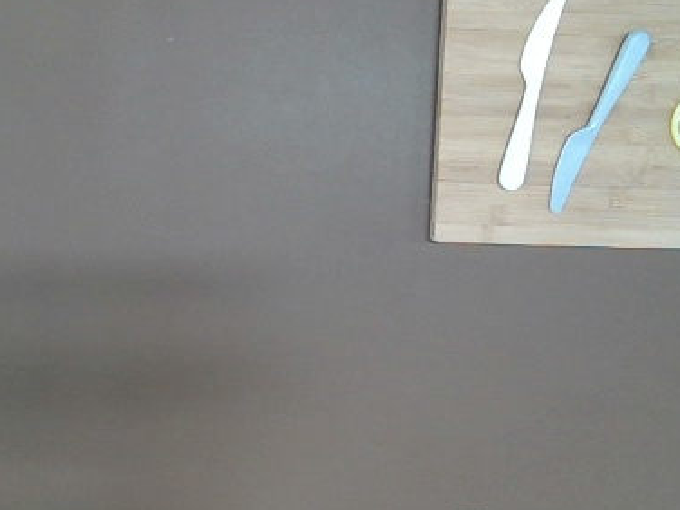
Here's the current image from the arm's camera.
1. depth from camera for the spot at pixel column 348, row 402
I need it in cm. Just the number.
66.3
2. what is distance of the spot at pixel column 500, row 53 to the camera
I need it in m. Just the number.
0.630
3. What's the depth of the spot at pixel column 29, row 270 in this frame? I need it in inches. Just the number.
24.1
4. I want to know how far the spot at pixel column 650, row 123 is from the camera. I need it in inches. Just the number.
25.7
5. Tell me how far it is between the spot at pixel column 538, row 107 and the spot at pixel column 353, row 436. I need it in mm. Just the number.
347
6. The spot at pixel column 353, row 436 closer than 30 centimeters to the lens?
no
